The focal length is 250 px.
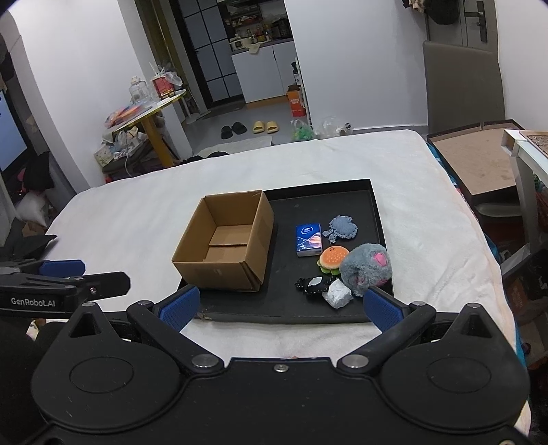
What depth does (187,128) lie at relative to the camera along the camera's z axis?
2.910 metres

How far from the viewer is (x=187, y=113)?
3.116 metres

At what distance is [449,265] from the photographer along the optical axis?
40.3 cm

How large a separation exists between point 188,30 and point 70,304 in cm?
372.3

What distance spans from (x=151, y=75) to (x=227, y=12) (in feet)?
5.560

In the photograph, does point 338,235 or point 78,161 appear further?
point 78,161

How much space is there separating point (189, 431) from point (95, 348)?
0.038m

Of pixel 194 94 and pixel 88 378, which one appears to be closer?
pixel 88 378

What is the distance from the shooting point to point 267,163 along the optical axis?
33.45 inches

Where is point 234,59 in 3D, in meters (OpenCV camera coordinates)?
(-0.521, -1.868, 2.405)

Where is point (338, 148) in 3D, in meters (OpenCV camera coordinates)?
(0.193, -0.259, 0.815)

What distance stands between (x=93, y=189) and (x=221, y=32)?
105.30 inches

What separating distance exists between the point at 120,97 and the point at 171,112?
1.576 feet

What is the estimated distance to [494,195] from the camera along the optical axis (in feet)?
1.567

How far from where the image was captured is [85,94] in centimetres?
132.3

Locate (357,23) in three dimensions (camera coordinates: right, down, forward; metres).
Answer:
(0.486, -1.277, 1.181)

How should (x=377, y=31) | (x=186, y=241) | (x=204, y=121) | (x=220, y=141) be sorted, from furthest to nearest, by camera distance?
(x=204, y=121)
(x=220, y=141)
(x=377, y=31)
(x=186, y=241)

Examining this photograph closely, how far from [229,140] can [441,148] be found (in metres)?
1.928

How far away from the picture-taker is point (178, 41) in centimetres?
257.7

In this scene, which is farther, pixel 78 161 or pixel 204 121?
pixel 204 121

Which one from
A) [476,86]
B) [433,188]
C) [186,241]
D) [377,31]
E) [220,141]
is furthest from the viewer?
[220,141]

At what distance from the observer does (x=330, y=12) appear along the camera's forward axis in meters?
1.150

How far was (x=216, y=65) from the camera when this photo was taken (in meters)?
2.866
